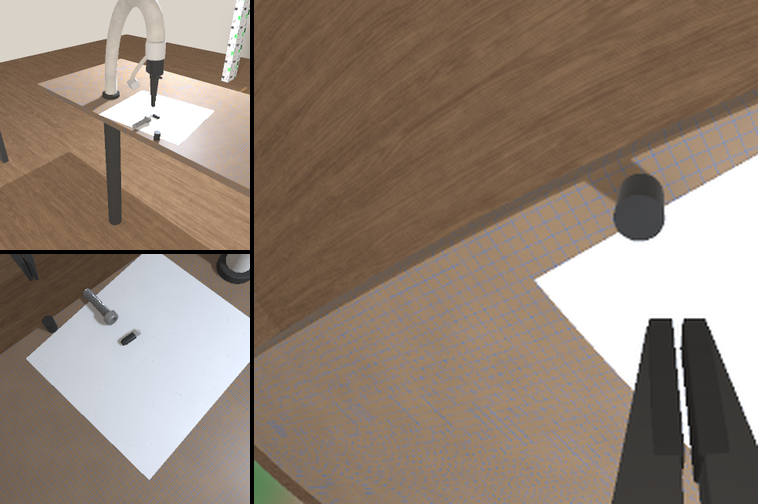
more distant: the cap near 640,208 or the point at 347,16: the point at 347,16
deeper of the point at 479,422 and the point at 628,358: the point at 479,422
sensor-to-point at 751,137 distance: 19.5 cm
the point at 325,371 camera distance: 41.3 cm
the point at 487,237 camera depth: 27.4 cm
